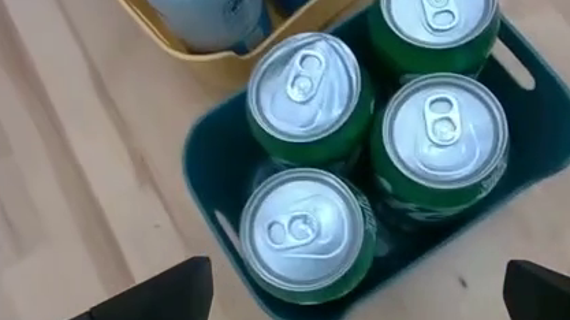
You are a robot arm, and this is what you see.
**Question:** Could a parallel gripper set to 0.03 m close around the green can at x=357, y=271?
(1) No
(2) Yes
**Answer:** 1

